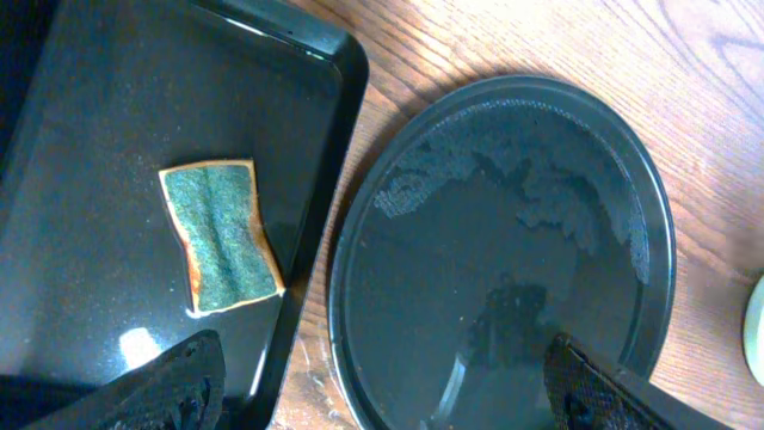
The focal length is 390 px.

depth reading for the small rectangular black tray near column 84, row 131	0.229 m
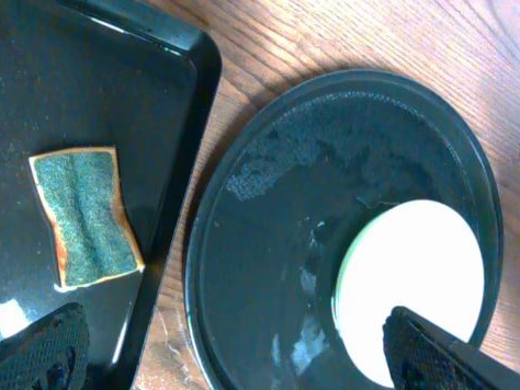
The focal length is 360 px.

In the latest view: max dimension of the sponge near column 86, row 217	0.094 m
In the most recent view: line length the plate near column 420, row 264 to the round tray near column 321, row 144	0.169 m
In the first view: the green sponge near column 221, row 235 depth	0.241 m
